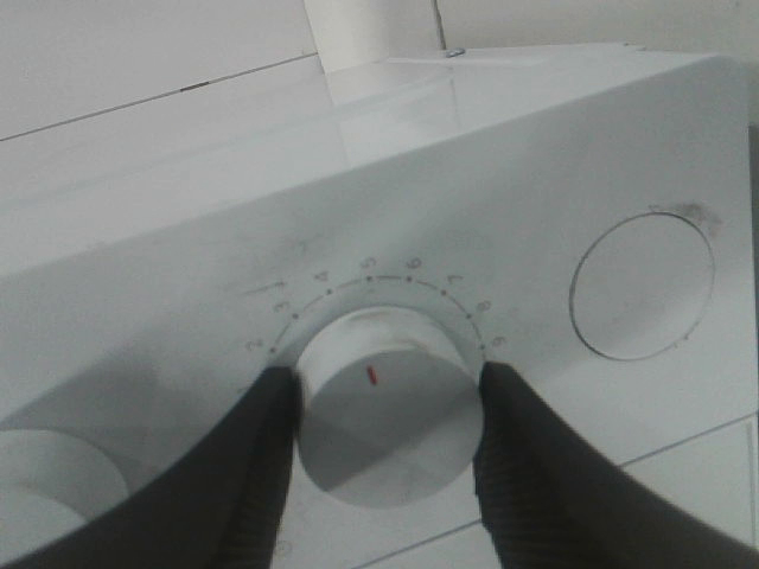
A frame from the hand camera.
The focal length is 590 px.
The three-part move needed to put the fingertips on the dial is 0.1 centimetres to the right, 0.8 centimetres up and 0.9 centimetres back.
